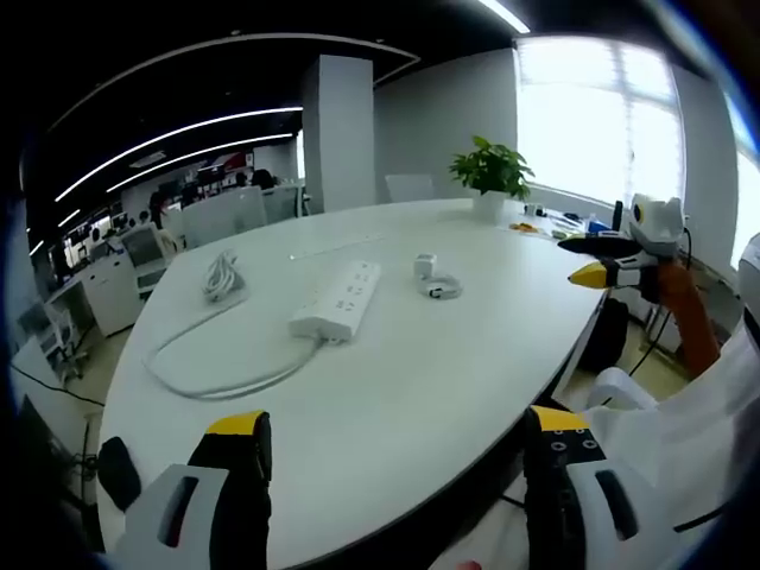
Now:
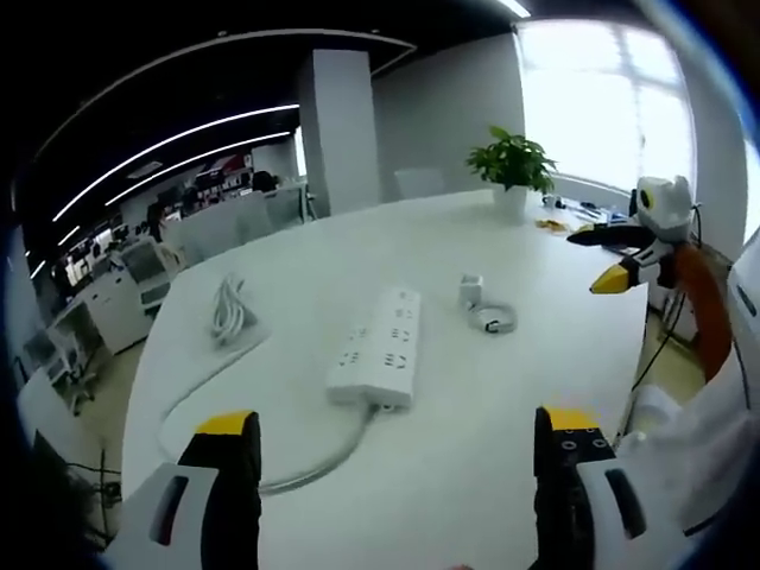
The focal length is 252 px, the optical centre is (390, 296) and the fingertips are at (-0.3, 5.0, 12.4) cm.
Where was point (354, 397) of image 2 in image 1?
[309, 331]
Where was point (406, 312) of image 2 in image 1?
[363, 276]
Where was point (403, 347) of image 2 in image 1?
[354, 297]
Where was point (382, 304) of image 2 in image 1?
[345, 270]
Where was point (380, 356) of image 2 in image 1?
[334, 302]
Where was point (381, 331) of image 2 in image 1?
[339, 287]
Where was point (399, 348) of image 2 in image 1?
[350, 298]
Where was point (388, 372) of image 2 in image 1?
[338, 312]
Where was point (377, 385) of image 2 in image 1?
[325, 318]
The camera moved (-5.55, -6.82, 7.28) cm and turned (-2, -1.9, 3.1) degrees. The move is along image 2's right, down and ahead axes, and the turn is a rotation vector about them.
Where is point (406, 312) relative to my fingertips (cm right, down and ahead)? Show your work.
In image 1: (363, 276)
Lens distortion: small
Corrected for the turn = (363, 276) rotated by (2, 1.9, -3.1) degrees = (370, 268)
Shift in y = 268 − 312 = -44 px
Pixels from centre = 268 − 296 = -28 px
Depth = (focal length × move down − pixels from centre × move ahead) / shift = (252 × (-6.82) − (-28) × 7.28) / (-44) = (-1718.64 − (-203.84)) / (-44) = -1514.8 / (-44) = 34.4 cm
Right of the camera = (x − centre x) × depth / focal length = (406 − 390) × 34.4 / 252 = 2.2 cm
Down from the camera = (y − centre y) × depth / focal length = (312 − 296) × 34.4 / 252 = 2.2 cm
Offset = (right, down, depth) − fingertips = (2.2, 2.2, 34.4) − (-0.3, 5.0, 12.4) = (2.5, -2.8, 22.0) cm
Between the fingers? no
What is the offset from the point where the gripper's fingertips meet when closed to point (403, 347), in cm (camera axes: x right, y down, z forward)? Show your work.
In image 1: (354, 297)
Lens distortion: small
Corrected for the turn = (354, 297) rotated by (2, 1.9, -3.1) degrees = (362, 290)
Shift in y = 290 − 347 = -57 px
Pixels from centre = 290 − 296 = -6 px
Depth = (focal length × move down − pixels from centre × move ahead) / shift = (252 × (-6.82) − (-6) × 7.28) / (-57) = (-1718.64 − (-43.68)) / (-57) = -1674.96 / (-57) = 29.4 cm
Right of the camera = (x − centre x) × depth / focal length = (403 − 390) × 29.4 / 252 = 1.5 cm
Down from the camera = (y − centre y) × depth / focal length = (347 − 296) × 29.4 / 252 = 5.9 cm
Offset = (right, down, depth) − fingertips = (1.5, 5.9, 29.4) − (-0.3, 5.0, 12.4) = (1.8, 0.9, 17.0) cm
Between the fingers? no
